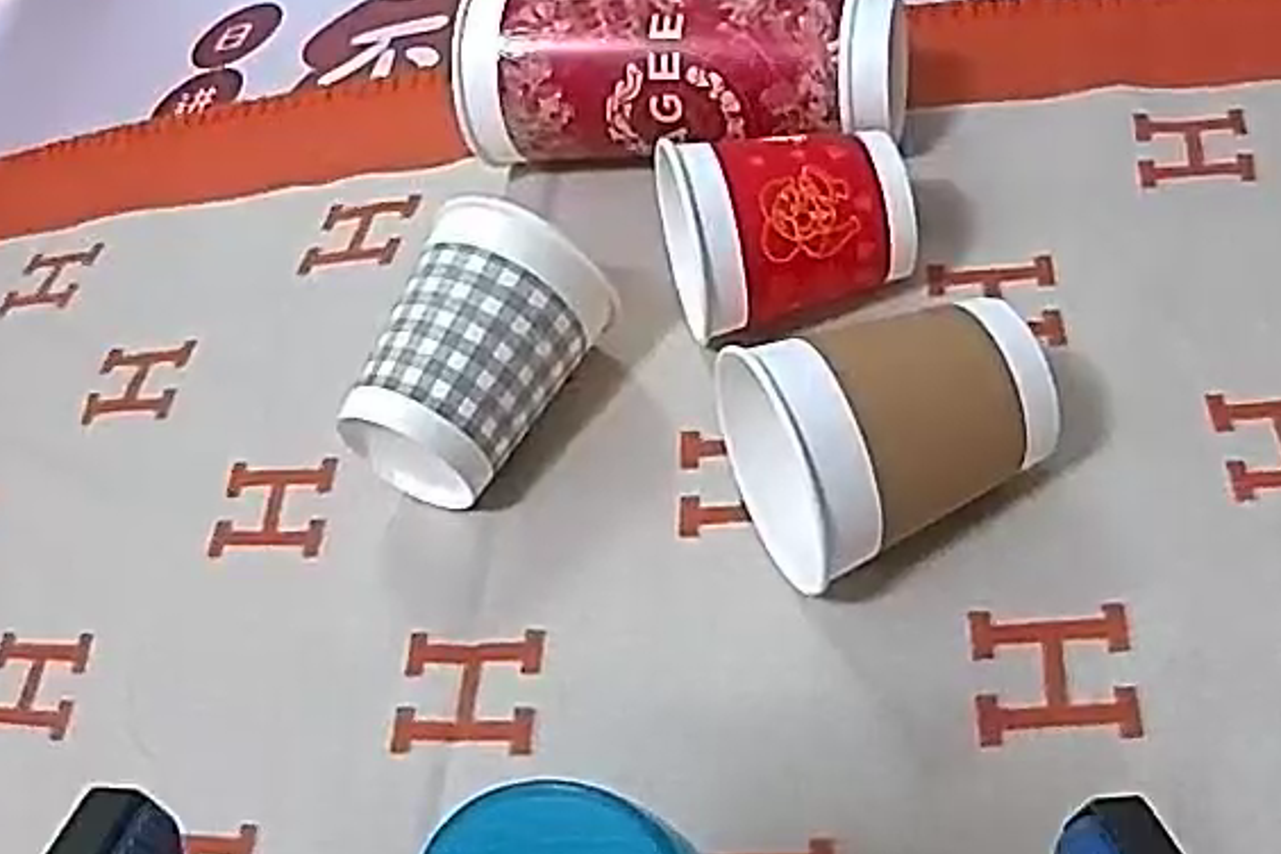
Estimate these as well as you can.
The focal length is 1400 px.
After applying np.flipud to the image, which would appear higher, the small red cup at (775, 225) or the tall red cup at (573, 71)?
the small red cup

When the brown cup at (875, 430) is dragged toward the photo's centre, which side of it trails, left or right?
right

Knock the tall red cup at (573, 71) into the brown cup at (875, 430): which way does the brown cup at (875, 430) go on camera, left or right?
right

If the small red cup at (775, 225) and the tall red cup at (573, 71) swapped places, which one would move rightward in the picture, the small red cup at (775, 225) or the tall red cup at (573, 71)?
the tall red cup

